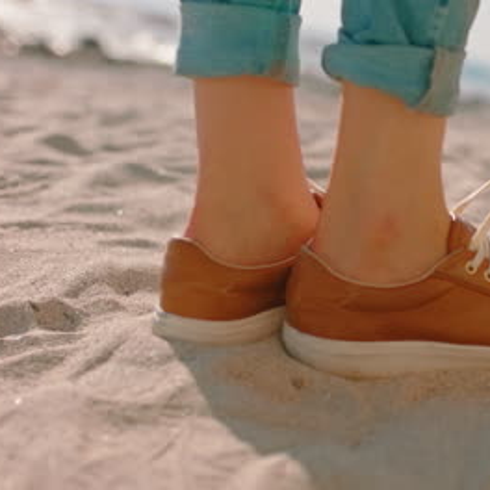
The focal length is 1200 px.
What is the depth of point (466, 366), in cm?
92.2
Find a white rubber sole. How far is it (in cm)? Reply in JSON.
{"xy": [450, 353], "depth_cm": 91.7}
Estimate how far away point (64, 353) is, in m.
0.911
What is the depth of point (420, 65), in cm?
83.1
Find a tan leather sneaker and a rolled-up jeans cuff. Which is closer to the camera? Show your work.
Tan leather sneaker: pixel (464, 296), depth ~ 91.6 cm
Rolled-up jeans cuff: pixel (401, 73), depth ~ 83.2 cm
Comparison: 83.2 < 91.6
Closer: rolled-up jeans cuff
